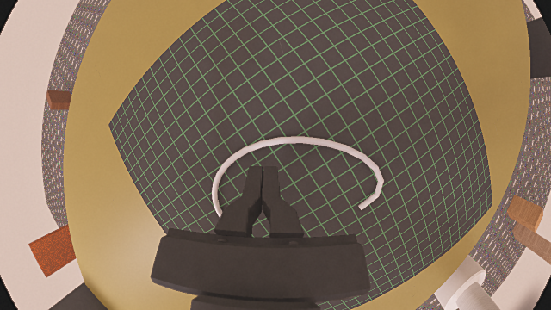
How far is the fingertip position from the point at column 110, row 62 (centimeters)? 25.1 cm.
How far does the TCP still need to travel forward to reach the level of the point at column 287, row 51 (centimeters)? 6.8 cm.
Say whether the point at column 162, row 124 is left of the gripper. Yes.
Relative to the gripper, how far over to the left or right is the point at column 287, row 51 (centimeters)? 1.6 cm right.
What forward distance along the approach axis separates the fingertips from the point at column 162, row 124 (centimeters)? 4.9 cm.
